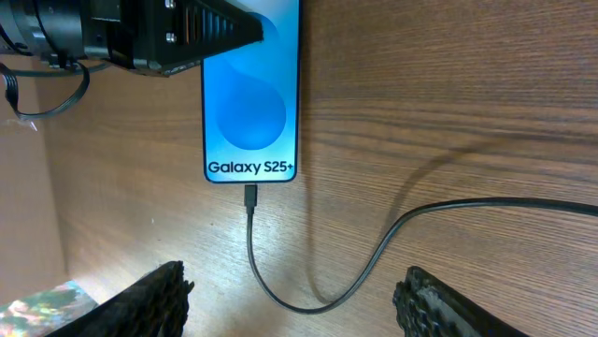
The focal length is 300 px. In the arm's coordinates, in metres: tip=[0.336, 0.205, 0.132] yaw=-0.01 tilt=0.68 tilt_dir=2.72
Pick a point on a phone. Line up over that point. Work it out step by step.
Phone: at (249, 75)
Going straight down, the gripper lands at: (420, 191)
Gap right in the picture ≈ -0.123 m
Gap up in the picture ≈ 0.081 m
Picture right, in the arm's axes = (cos(yaw), sin(yaw)) = (cos(-0.01), sin(-0.01)) = (1.000, -0.010)
Picture up, in the arm's axes = (-sin(yaw), cos(yaw)) = (0.010, 1.000)
Move = gap right × picture right + gap up × picture up = -0.123 × (1.000, -0.010) + 0.081 × (0.010, 1.000) = (-0.122, 0.082) m
New position = tip + move = (0.336, 0.205) + (-0.122, 0.082) = (0.214, 0.287) m
Distance to move = √((-0.122)² + 0.082²) = 0.147 m
Lined up before the move (within 0.02 m)? 0.147 ≥ 0.02, so no
